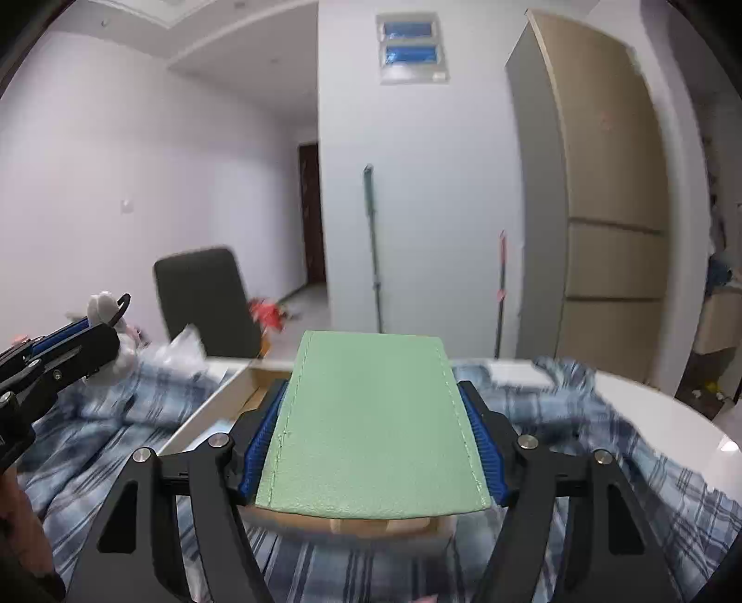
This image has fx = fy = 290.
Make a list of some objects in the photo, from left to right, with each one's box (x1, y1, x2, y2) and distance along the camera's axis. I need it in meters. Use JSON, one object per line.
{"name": "white plastic bag", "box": [139, 324, 208, 378], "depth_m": 0.387}
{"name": "dark gray chair", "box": [154, 247, 261, 358], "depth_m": 0.930}
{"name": "white open box", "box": [157, 360, 456, 555], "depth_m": 0.317}
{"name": "brown wooden door", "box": [299, 144, 326, 283], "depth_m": 3.660}

